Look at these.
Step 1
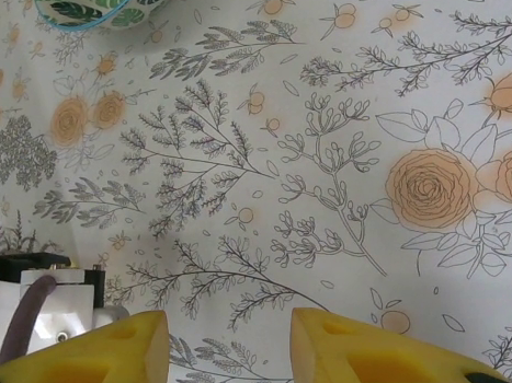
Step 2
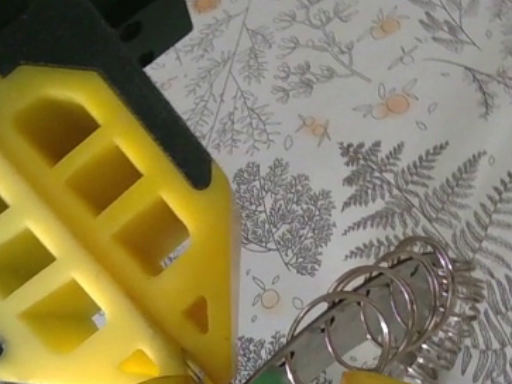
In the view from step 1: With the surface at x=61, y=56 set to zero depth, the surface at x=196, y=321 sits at -8.6 cm.
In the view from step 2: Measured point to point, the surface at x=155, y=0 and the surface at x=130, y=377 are 8.7 cm apart.
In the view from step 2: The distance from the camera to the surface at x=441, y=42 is 30.1 cm.
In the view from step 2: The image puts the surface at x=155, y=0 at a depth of 13.3 cm.
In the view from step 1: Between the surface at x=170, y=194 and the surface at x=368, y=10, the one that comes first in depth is the surface at x=368, y=10.
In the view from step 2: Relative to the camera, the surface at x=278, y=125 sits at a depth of 30.9 cm.
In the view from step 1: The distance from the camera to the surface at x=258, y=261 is 24.1 cm.
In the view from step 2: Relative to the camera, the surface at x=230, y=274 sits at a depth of 9.7 cm.
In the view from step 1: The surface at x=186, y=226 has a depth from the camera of 26.4 cm.
